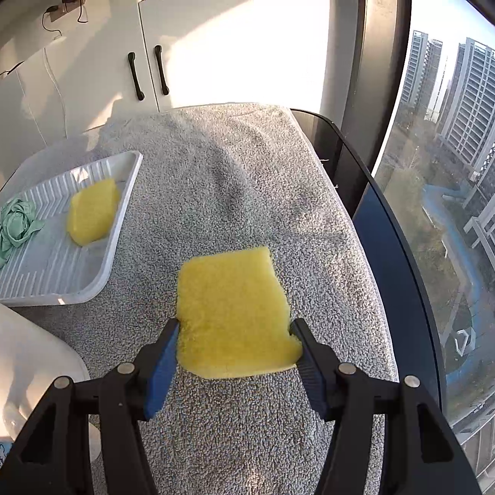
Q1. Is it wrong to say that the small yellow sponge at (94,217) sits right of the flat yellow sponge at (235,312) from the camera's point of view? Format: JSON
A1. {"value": "yes"}

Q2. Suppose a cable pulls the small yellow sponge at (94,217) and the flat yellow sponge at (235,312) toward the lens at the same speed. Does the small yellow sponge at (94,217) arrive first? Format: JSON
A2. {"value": "no"}

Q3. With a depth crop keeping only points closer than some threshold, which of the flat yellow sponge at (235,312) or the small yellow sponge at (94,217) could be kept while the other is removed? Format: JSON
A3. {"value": "the flat yellow sponge"}

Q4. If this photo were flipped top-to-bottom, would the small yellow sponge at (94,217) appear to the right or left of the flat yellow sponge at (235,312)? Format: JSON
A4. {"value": "left"}

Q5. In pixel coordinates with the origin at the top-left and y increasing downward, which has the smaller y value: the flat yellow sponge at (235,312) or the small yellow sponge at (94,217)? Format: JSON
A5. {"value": "the small yellow sponge"}

